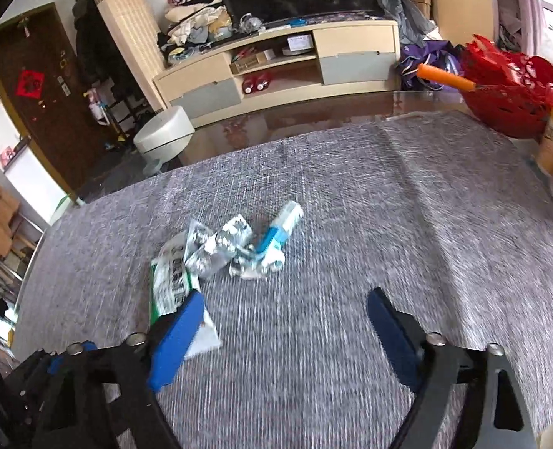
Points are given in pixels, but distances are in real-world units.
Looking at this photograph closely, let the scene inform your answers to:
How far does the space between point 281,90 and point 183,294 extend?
55.10 inches

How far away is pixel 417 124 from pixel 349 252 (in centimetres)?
22.5

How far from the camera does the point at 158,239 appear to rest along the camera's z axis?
26.0 centimetres

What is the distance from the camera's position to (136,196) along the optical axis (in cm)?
34.3

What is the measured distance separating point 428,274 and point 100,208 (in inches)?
20.28

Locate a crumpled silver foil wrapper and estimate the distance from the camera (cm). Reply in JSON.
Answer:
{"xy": [219, 246], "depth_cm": 19.2}

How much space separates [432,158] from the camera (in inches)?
8.76

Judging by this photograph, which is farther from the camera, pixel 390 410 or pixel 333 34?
pixel 333 34

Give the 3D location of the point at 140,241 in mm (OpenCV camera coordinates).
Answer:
(-175, 21, 268)

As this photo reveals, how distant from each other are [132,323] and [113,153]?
236.2cm

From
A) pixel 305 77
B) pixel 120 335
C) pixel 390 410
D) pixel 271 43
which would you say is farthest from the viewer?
pixel 305 77

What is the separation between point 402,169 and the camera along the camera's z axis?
0.733ft

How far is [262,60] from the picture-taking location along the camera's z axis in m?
1.208

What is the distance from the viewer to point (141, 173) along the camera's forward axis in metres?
0.413

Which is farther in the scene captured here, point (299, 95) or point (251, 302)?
point (299, 95)

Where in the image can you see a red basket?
(511, 88)

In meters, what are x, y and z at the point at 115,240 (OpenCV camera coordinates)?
(-0.239, 0.022, 0.291)

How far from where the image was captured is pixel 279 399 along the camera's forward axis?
0.425ft

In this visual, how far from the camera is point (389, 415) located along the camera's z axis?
10.2cm
